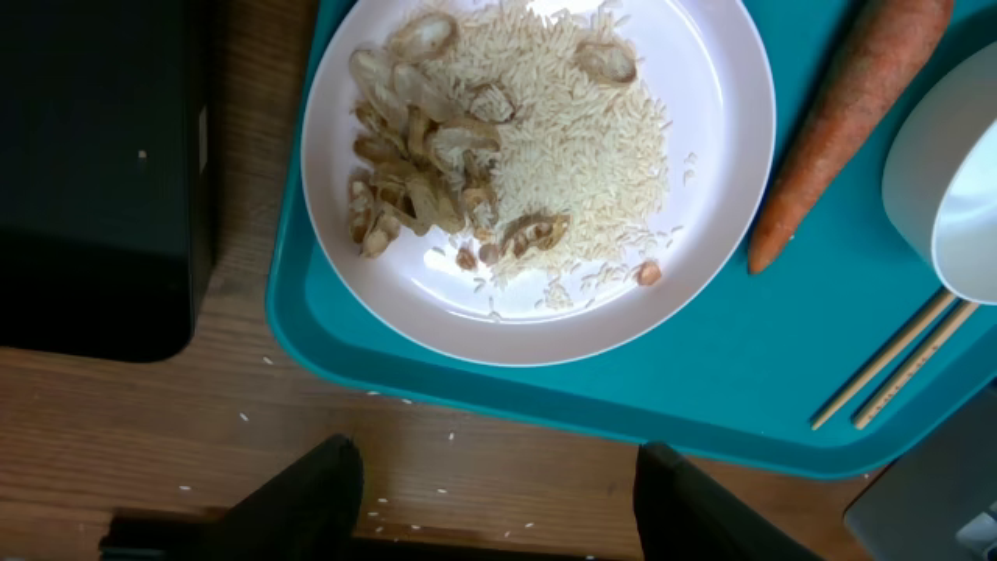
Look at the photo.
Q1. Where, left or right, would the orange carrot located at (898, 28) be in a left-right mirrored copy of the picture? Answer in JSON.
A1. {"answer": "left"}

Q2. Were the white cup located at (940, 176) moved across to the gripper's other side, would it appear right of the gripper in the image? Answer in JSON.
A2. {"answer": "no"}

